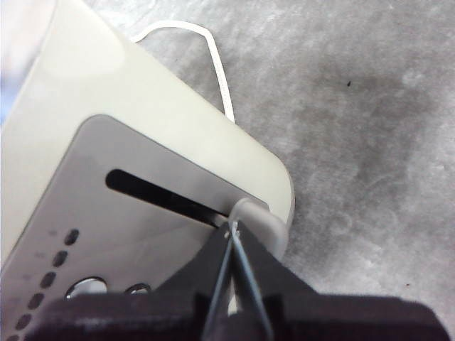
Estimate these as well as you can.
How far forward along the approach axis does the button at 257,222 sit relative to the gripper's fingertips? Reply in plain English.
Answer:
The forward offset of the button at 257,222 from the gripper's fingertips along the gripper's pointing direction is 1.6cm.
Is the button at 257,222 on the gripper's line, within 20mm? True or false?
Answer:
true
